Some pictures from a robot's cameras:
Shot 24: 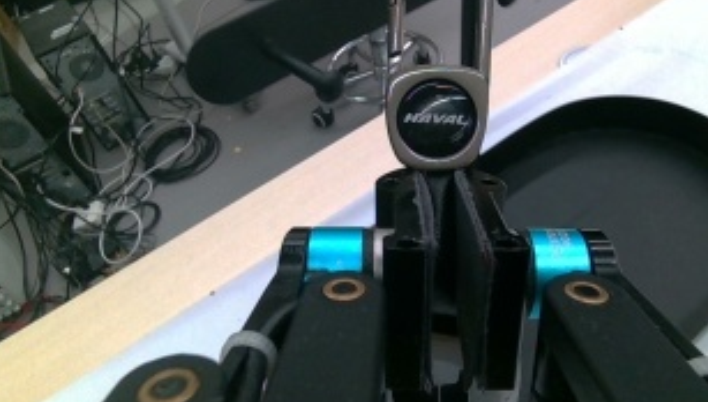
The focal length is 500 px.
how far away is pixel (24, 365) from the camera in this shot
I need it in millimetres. 345 millimetres.
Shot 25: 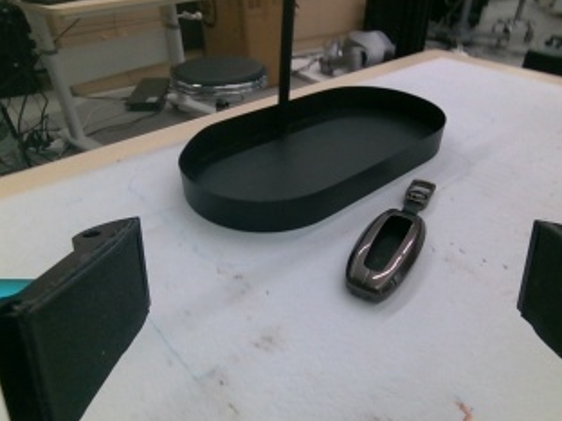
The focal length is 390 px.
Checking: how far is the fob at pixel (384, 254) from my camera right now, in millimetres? 261 millimetres.
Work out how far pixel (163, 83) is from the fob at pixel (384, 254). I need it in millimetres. 2424 millimetres.
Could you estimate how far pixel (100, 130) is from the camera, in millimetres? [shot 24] 1527 millimetres.
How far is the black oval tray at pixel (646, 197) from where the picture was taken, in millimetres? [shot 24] 303 millimetres.
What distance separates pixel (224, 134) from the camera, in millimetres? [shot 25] 402 millimetres.
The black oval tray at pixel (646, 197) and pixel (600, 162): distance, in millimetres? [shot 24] 39 millimetres.
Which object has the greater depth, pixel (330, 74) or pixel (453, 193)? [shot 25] Pixel (330, 74).
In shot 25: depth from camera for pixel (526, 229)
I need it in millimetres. 303 millimetres.
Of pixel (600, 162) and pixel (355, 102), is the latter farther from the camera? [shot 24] Yes.
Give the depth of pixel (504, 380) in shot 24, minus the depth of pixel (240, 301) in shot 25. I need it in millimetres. -165 millimetres.
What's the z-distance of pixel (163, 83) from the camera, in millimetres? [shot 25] 2408 millimetres.
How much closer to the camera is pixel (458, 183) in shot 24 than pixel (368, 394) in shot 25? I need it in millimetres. 98 millimetres.
